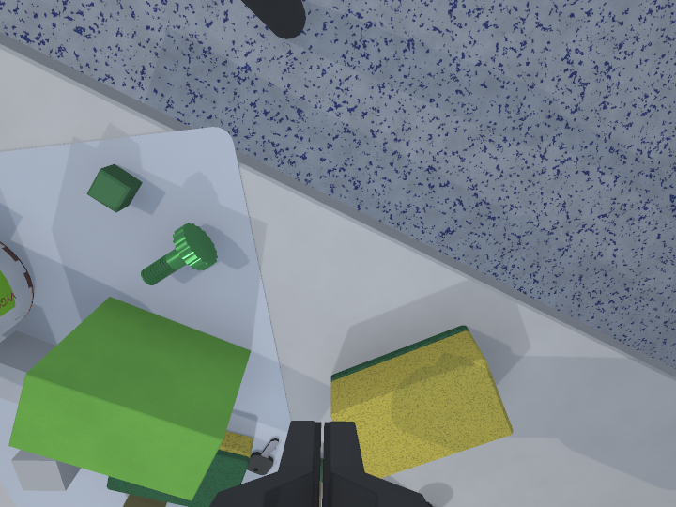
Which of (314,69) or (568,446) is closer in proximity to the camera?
(568,446)

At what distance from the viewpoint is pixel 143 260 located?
252 mm

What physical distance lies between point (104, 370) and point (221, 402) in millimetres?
65

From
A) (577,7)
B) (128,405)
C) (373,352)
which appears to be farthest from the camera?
(577,7)

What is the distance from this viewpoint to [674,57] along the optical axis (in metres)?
0.939

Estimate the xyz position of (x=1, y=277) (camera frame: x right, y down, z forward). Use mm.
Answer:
(-199, 14, 231)

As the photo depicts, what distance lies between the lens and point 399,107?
0.972 meters

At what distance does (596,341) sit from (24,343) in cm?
40.1

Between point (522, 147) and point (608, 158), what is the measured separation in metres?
0.235

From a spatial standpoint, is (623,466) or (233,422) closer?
(233,422)

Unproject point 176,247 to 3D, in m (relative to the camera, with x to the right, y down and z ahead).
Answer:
(-0.091, -0.003, 0.220)

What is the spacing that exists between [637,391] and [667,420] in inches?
1.74

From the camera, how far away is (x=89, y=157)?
0.745 feet

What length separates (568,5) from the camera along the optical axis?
2.932ft

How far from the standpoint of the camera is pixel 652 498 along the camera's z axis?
1.141ft

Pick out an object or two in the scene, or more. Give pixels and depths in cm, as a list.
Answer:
- block (132, 399): 20.4 cm
- sponge (421, 403): 24.9 cm
- cube (114, 188): 21.6 cm
- bolt (188, 252): 22.0 cm
- key (263, 459): 31.7 cm

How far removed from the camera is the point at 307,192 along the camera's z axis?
248 mm

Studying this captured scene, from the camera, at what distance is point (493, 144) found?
39.76 inches
